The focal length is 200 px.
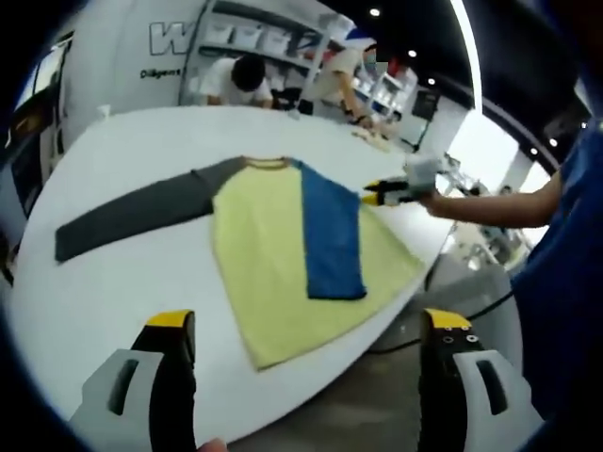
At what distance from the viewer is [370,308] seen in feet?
0.875

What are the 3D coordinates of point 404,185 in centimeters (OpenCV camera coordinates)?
(23.5, -9.8, 43.1)

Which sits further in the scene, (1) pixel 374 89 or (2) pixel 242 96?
(1) pixel 374 89

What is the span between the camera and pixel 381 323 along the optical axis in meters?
0.251

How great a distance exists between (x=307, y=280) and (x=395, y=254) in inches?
8.38

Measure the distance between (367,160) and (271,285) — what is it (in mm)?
796

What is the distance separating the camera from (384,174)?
31.13 inches

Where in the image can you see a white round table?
(122, 282)

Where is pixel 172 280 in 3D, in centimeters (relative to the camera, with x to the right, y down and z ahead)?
(-16.4, 6.5, 20.0)

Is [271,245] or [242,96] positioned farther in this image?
[242,96]

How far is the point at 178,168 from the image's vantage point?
366mm

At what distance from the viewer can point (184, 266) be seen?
219 millimetres

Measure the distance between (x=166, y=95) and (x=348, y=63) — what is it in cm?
219.6

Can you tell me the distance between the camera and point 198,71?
1437 mm

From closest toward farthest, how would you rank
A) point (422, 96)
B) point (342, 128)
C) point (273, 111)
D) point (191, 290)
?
1. point (191, 290)
2. point (273, 111)
3. point (342, 128)
4. point (422, 96)

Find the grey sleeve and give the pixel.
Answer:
(132,209)

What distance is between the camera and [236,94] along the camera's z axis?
1.099m

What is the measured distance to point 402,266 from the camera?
1.193 feet

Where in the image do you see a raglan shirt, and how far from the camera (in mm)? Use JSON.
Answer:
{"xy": [283, 255], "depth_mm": 292}

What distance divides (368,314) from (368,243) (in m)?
0.161
